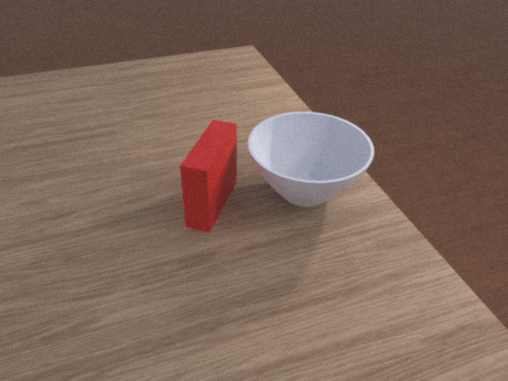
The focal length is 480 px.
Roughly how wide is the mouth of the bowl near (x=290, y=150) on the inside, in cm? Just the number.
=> 15
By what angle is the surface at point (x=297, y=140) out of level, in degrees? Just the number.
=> 58
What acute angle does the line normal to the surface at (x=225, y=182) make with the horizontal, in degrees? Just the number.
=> 0
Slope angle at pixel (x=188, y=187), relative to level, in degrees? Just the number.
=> 90
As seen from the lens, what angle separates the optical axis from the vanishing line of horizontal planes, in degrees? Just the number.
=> 39
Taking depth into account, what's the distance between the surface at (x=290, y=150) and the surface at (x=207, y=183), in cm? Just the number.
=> 17
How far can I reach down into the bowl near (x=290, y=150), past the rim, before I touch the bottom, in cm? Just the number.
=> 7
